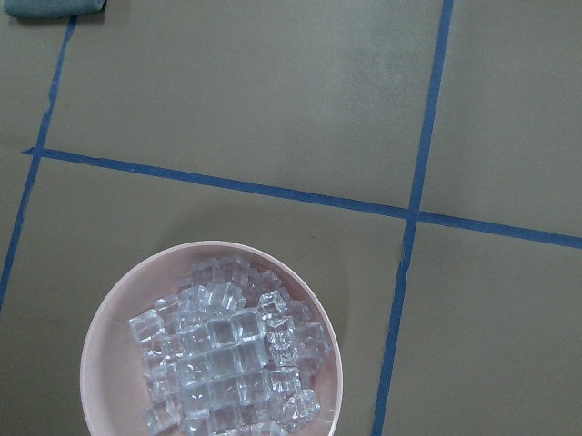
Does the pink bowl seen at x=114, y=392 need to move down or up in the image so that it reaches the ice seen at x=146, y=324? Up.
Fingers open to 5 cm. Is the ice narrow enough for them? Yes.
